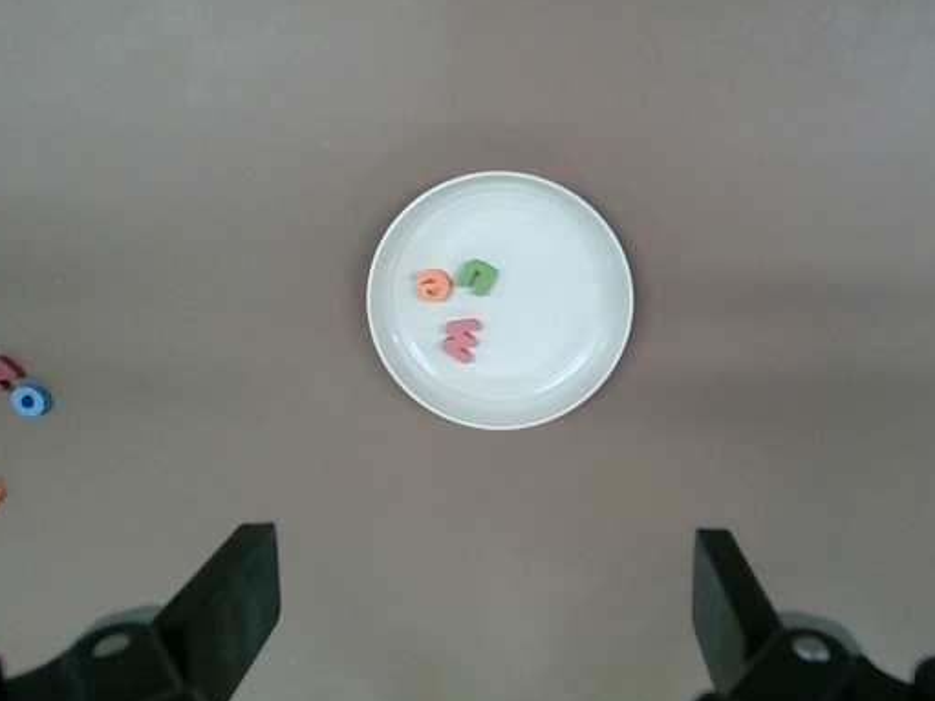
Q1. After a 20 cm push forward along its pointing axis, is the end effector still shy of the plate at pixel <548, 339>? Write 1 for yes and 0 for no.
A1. 1

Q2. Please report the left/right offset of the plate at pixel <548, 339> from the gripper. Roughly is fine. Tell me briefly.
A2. Something like 2 cm to the right.

